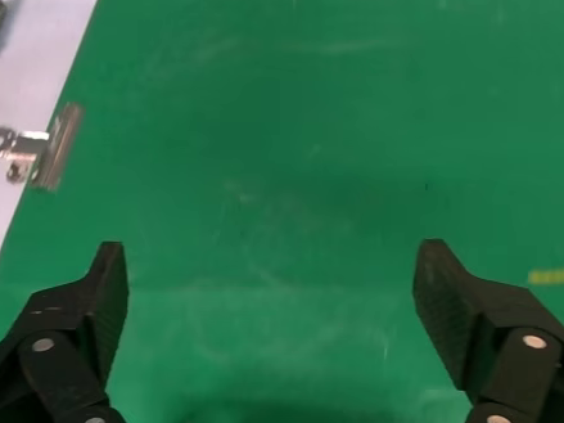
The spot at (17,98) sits 20.9 inches from the camera.
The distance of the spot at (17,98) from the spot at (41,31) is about 4.0 inches.
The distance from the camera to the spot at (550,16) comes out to 15.6 inches.
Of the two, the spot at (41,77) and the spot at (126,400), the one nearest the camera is the spot at (126,400).
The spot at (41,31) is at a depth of 23.2 inches.
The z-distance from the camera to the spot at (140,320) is 11.1 inches.
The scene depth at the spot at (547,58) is 14.8 inches.
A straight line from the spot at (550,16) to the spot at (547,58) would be 1.6 inches long.
